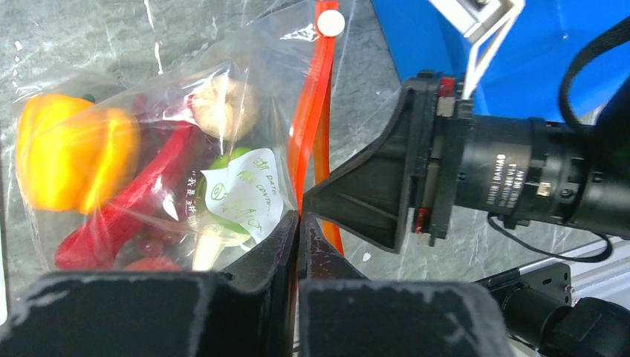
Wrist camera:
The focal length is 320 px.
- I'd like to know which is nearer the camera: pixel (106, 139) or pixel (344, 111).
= pixel (106, 139)
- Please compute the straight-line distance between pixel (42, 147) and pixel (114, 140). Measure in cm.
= 4.0
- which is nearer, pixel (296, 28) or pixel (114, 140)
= pixel (114, 140)
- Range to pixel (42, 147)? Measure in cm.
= 20.0
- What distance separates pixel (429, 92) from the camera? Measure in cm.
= 15.5
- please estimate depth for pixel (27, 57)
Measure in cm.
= 25.7
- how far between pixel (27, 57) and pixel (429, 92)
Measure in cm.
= 31.1
